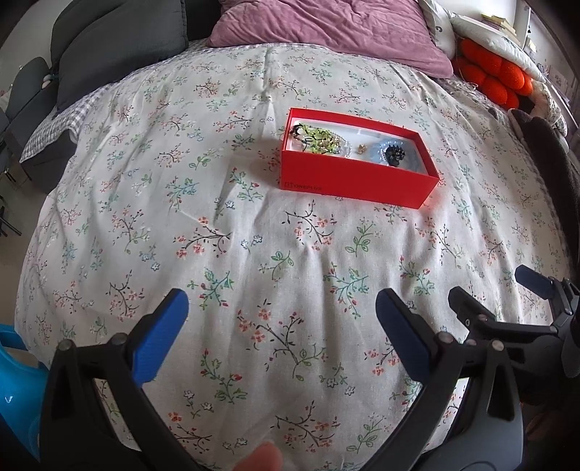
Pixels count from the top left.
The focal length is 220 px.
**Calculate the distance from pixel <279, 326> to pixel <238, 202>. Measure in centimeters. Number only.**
13.2

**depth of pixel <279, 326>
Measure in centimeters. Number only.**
17.5

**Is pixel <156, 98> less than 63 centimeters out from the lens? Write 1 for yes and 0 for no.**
1

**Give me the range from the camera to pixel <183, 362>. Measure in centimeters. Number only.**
15.3

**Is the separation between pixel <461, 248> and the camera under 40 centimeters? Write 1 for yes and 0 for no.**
1

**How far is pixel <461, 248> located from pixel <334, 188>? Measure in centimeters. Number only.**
18.3

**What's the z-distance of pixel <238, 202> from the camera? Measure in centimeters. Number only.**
23.3

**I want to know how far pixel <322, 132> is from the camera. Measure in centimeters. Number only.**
25.1

